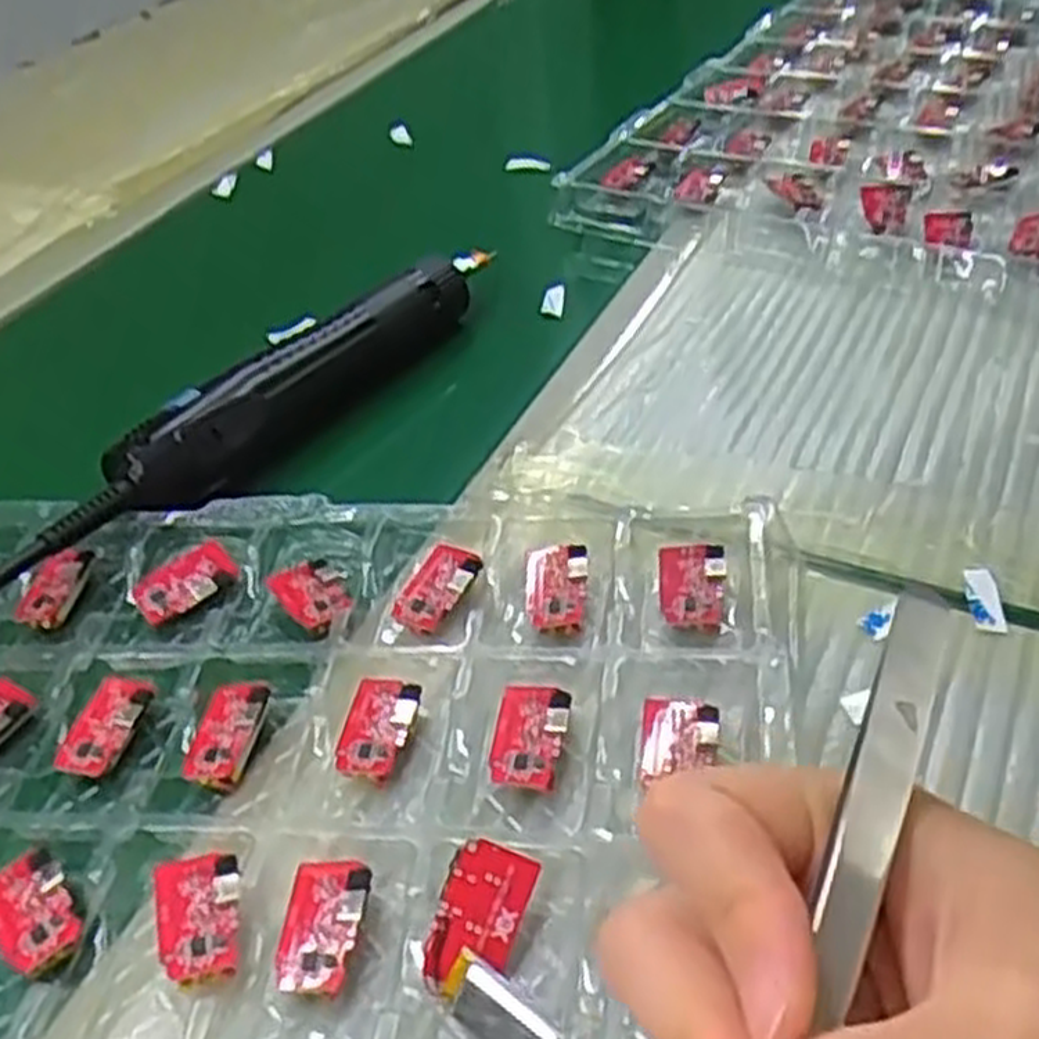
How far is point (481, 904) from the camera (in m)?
0.275
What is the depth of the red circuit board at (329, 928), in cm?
28.1
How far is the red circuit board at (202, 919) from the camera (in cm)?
28.6
